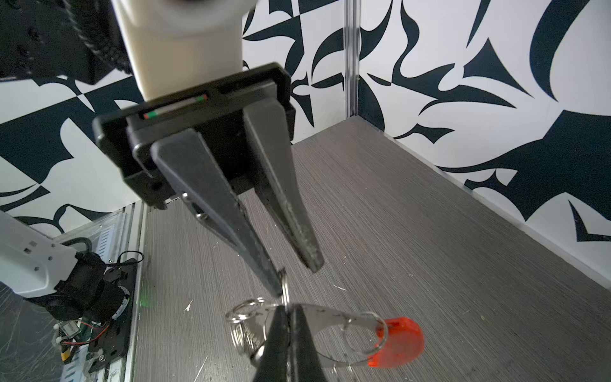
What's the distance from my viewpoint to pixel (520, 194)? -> 39.7 centimetres
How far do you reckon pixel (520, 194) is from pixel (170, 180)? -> 56.7 centimetres
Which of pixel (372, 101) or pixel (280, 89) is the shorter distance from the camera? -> Pixel (280, 89)
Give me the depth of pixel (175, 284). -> 45.5 centimetres
